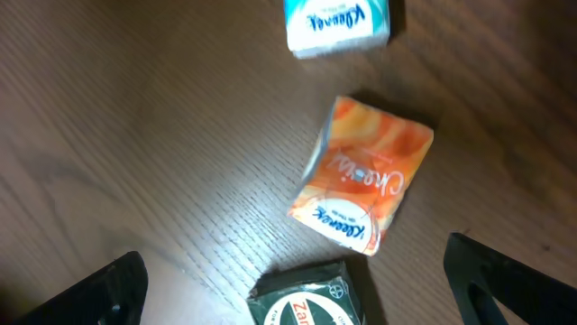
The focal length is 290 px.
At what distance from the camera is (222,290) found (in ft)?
0.69

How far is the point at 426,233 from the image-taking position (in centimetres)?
17.0

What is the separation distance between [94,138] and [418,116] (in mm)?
235

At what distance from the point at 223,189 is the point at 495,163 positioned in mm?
165

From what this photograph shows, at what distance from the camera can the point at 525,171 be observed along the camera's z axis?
0.15 metres

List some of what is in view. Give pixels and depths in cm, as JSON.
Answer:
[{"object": "round logo", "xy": [311, 296], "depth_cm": 16.7}, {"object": "teal-and-white Kleenex pack", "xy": [338, 26], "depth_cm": 14.7}, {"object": "orange Kleenex pack", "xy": [365, 176], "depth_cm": 14.5}]

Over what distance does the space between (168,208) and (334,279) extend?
13.0cm

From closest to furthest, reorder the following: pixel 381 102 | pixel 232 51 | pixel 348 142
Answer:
pixel 348 142, pixel 381 102, pixel 232 51

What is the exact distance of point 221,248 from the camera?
0.21 metres

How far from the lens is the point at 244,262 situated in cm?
20.3

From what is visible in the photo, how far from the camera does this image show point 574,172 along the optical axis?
0.488 feet

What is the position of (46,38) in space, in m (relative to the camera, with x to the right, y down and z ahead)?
(-0.192, -0.098, 0.232)

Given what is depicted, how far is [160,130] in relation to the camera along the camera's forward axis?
0.21m

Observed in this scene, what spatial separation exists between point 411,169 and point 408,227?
0.04 meters

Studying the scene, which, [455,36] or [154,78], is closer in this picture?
[455,36]

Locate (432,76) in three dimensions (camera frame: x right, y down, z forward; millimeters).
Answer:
(82, -47, 163)

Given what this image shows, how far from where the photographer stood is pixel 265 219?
7.72 inches

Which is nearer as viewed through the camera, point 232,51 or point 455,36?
point 455,36
